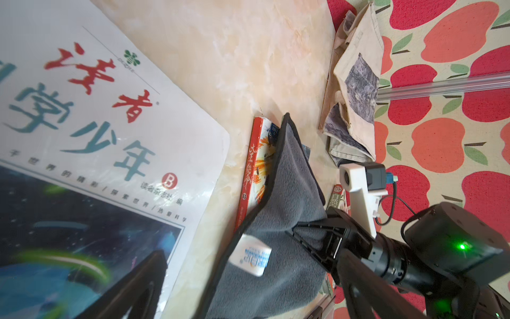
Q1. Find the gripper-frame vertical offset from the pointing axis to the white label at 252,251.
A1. down 0.095 meters

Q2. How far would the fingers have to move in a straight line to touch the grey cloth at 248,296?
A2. 0.149 meters

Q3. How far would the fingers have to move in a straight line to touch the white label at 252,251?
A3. 0.120 meters

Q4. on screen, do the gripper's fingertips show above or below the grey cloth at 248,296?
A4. above

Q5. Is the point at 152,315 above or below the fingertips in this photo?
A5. below

